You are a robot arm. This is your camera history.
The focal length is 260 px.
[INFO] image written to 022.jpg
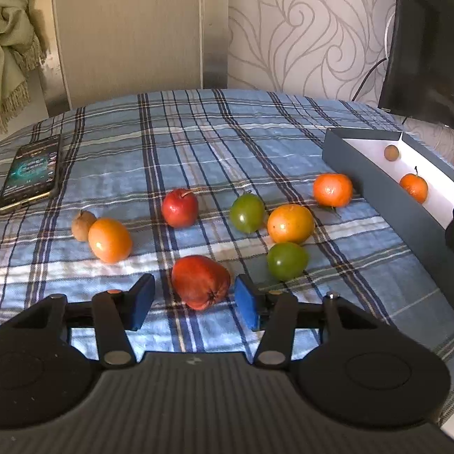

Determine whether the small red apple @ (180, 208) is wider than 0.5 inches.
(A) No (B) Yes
B
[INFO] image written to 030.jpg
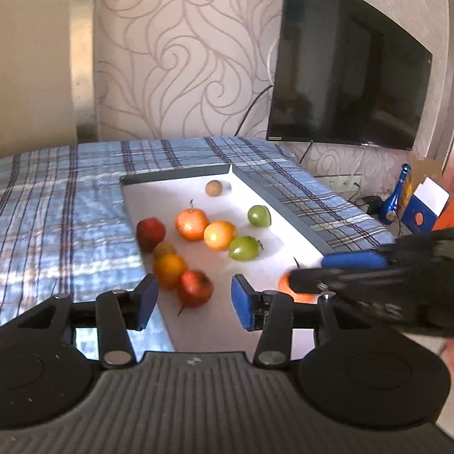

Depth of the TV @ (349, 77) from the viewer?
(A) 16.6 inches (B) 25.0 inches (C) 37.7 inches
B
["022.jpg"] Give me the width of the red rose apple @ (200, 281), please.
1.3 inches.
